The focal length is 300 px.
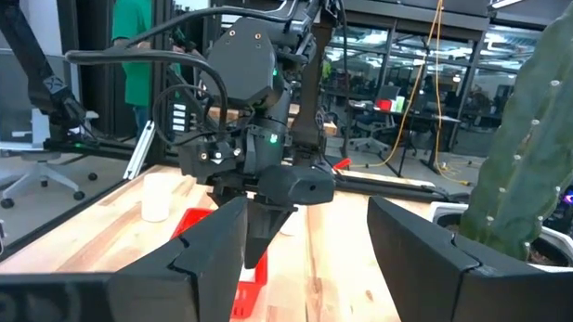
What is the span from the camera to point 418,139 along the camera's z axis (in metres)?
4.491

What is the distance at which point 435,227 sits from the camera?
0.258ft

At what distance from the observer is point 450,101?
4.432m

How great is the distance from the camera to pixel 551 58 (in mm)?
244

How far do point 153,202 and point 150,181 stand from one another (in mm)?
35

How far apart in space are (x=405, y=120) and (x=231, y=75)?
14.042ft

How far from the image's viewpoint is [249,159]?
11.87 inches

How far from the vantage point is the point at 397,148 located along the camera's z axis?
178.11 inches

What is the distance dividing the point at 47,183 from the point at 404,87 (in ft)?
14.078

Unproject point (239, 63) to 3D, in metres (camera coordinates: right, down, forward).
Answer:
(-0.043, -0.089, 0.274)

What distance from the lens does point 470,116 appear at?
15.017 feet

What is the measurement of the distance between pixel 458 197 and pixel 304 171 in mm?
610

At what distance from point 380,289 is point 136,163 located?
0.549 metres

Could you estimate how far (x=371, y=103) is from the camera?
167.57 inches

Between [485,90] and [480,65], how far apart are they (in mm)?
387

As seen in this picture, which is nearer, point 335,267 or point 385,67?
point 335,267

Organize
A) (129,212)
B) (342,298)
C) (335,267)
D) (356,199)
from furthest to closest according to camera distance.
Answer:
1. (356,199)
2. (129,212)
3. (335,267)
4. (342,298)

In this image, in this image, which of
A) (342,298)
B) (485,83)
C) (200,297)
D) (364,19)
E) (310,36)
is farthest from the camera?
(485,83)

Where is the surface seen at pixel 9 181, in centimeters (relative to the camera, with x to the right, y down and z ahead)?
(-213.3, 15.8, 230.2)

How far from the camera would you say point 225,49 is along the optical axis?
0.278 metres

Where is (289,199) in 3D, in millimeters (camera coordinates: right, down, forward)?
(2, 34, 266)

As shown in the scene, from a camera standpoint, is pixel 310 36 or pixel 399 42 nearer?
pixel 310 36

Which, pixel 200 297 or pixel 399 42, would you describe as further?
pixel 399 42
